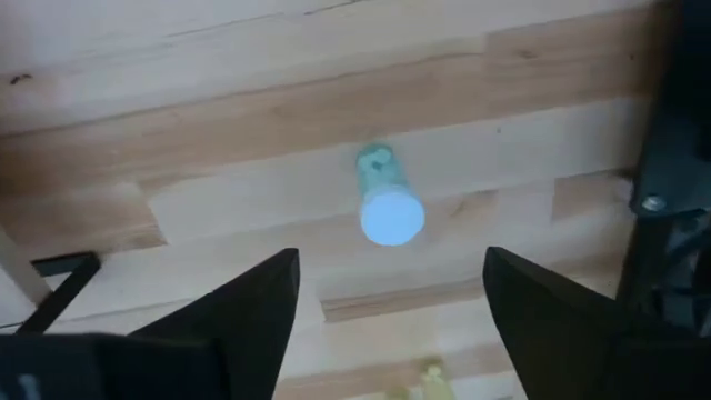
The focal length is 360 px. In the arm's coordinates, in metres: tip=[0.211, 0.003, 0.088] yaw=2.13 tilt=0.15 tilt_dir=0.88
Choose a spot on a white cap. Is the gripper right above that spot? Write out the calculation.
White cap: at (391, 209)
Spot straight below the gripper: (382, 193)
Gap right in the picture ≈ 0.003 m
Gap up in the picture ≈ -0.006 m
Picture right, in the arm's axes = (cos(yaw), sin(yaw)) = (cos(2.13), sin(2.13)) = (-0.531, 0.848)
Picture up, in the arm's axes = (-sin(yaw), cos(yaw)) = (-0.848, -0.531)
Move = gap right × picture right + gap up × picture up = 0.003 × (-0.531, 0.848) + (-0.006) × (-0.848, -0.531) = (0.003, 0.006) m
Goal = tip + move = (0.211, 0.003) + (0.003, 0.006) = (0.214, 0.009) m
Distance to move = √(0.003² + 0.006²) = 0.007 m
Lined up (within 0.02 m)? 0.007 < 0.02, so yes
